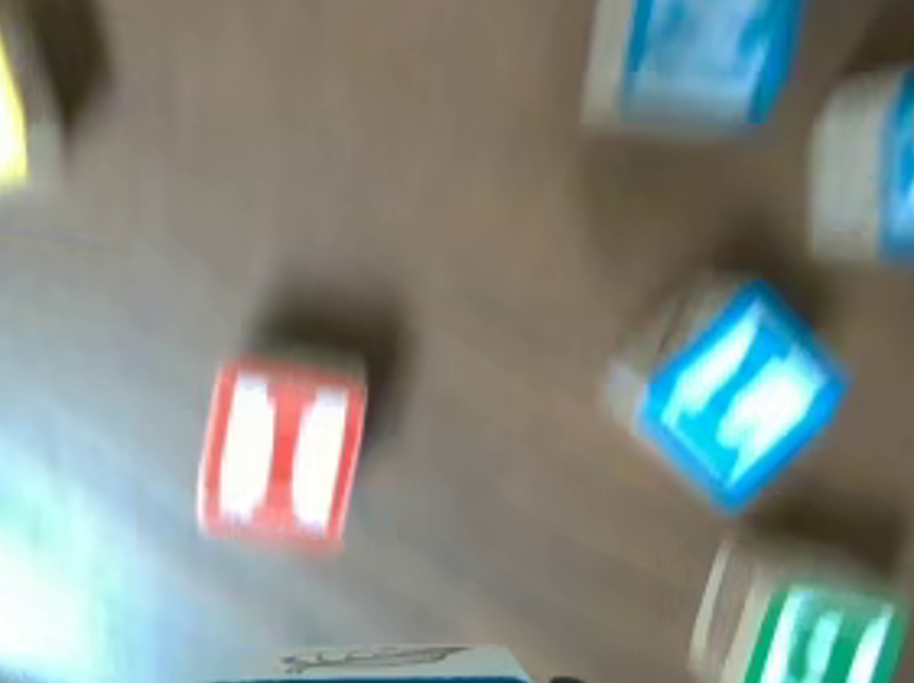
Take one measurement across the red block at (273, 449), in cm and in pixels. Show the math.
Physical span ≈ 3.0 cm
Edges: (205, 440), (356, 461)
Apparent span = sqrt((356 - 205)^2 + (461 - 440)^2) = 152 px
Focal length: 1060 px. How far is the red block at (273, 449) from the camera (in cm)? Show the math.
Depth = focal length * physical span / apparent span = 1060 * 3.0 / 152 = 20.9 cm
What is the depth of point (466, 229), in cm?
23.3
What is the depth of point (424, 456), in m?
0.243
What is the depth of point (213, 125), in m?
0.229
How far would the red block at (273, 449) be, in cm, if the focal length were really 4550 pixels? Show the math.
Depth = focal length * physical span / apparent span = 4550 * 3.0 / 152 = 89.8 cm
